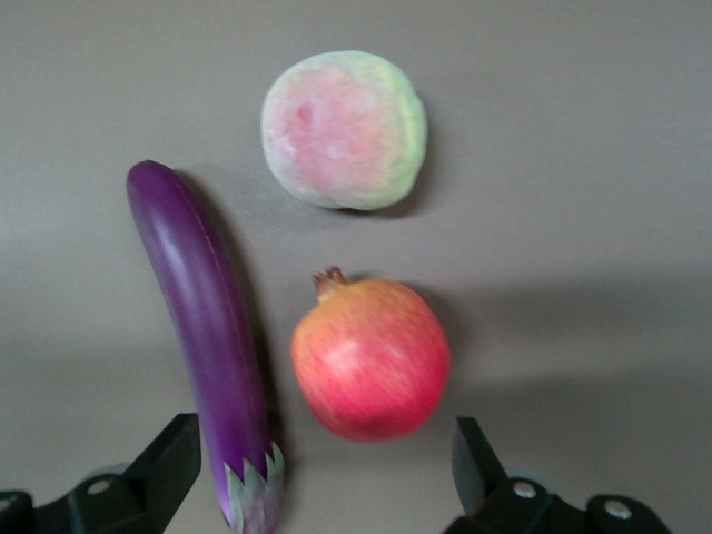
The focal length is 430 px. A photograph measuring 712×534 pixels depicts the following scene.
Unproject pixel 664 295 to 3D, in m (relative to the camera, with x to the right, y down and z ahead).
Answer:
(0.157, 0.014, 0.219)

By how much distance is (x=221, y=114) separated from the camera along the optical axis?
0.256 metres

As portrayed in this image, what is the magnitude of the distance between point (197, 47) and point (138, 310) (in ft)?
0.549

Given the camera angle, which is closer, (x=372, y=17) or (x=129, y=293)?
(x=372, y=17)

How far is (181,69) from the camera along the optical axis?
258 mm

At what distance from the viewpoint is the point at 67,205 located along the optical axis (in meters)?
0.279

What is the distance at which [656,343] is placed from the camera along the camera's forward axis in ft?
0.727

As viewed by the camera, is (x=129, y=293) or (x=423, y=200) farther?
(x=129, y=293)

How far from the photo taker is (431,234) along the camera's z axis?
23.9cm

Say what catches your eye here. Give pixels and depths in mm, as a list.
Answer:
- pomegranate [371, 359]: 177 mm
- peach [345, 129]: 178 mm
- eggplant [200, 345]: 227 mm

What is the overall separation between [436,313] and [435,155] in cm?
8.7

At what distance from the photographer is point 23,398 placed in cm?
29.6

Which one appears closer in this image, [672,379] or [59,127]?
[672,379]

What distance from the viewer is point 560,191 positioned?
0.739 ft

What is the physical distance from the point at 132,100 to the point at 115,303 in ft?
0.423

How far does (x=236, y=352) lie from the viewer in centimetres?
23.0

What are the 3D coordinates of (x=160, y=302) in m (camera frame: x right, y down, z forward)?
(-0.126, 0.021, 0.272)

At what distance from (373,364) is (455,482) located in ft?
0.178
